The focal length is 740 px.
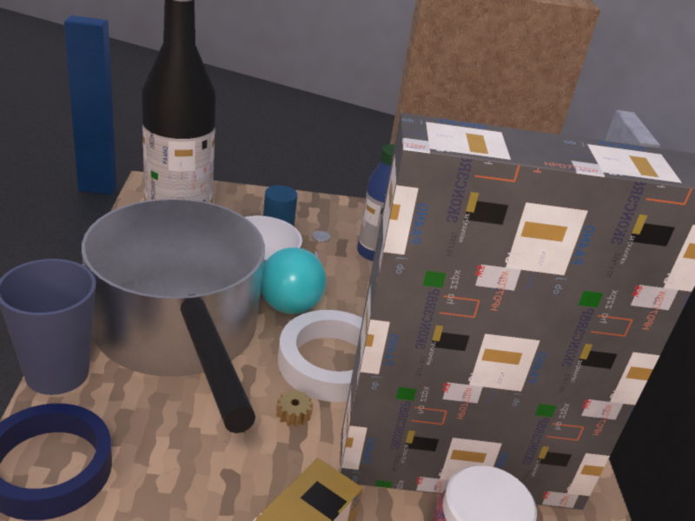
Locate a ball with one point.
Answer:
(293, 280)

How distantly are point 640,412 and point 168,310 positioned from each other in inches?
30.17

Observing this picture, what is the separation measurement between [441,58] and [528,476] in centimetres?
140.5

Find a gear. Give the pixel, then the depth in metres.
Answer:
(294, 408), 0.657 metres

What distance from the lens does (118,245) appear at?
29.80 inches

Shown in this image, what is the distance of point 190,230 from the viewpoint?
78.9 centimetres

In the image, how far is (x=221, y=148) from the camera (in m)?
2.804

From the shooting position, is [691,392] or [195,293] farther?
[691,392]

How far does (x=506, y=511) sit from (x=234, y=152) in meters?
2.444

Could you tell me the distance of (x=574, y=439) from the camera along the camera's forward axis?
576 millimetres

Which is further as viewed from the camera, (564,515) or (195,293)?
(195,293)

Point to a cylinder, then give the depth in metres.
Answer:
(281, 203), 0.889 metres

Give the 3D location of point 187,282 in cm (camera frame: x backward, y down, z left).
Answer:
(-80.3, 2.4, 17.5)

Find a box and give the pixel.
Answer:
(514, 305)

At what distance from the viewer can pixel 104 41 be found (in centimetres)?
214.0

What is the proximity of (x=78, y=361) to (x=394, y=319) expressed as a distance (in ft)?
0.988

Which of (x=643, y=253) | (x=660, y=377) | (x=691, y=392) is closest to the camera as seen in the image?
(x=643, y=253)

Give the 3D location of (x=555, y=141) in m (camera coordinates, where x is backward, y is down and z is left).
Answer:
(-0.480, -0.078, -0.136)

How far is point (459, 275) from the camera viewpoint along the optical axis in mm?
491

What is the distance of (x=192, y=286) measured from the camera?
79.9 centimetres

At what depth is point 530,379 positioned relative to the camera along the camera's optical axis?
1.779 ft
